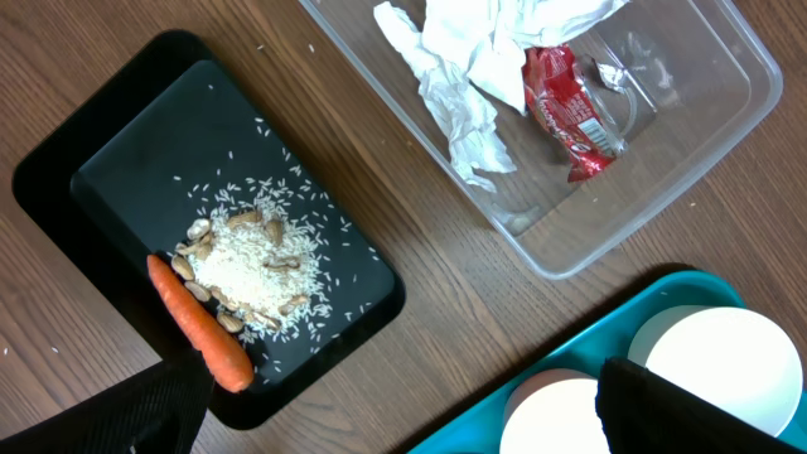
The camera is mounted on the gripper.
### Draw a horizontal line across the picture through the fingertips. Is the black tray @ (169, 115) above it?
yes

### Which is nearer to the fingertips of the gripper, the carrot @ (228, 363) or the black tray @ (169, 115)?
the carrot

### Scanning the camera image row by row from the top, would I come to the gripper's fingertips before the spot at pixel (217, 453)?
yes

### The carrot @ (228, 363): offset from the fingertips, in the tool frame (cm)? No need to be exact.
left 14 cm / down 17 cm / forward 17 cm

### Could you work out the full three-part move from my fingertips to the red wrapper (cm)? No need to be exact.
right 12 cm / up 2 cm / forward 25 cm

